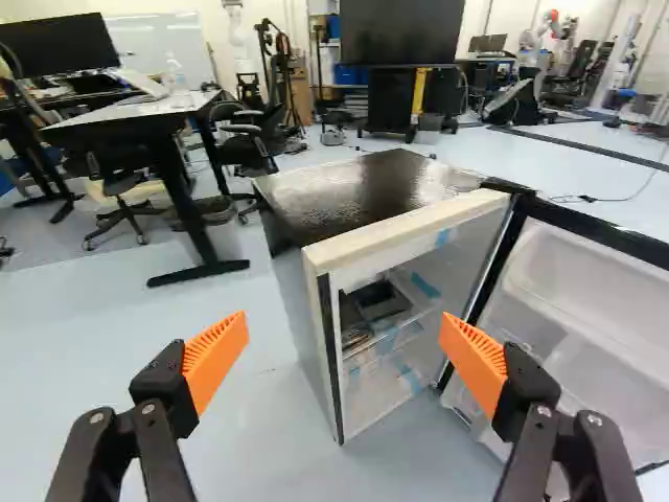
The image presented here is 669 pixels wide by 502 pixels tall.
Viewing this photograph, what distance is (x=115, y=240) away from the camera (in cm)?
184.3

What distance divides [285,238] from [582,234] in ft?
1.73

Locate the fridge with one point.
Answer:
(361, 195)

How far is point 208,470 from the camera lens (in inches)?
30.69

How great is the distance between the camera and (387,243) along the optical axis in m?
0.39

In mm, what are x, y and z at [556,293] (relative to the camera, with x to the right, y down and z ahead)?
(430, 65, 500)

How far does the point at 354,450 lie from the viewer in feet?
2.68

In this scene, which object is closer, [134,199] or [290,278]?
[290,278]

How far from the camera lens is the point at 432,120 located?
12.051 feet

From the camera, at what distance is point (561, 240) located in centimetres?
46.4

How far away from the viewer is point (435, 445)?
82.4 cm

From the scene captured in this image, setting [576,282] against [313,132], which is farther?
[313,132]

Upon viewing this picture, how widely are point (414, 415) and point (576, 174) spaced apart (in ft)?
10.56

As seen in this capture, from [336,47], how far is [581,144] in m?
3.84

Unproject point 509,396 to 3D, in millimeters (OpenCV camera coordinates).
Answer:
(73, 60, 110)

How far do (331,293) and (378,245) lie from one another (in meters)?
0.11

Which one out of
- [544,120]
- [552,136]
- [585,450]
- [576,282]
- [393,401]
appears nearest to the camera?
[585,450]

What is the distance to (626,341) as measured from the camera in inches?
16.65
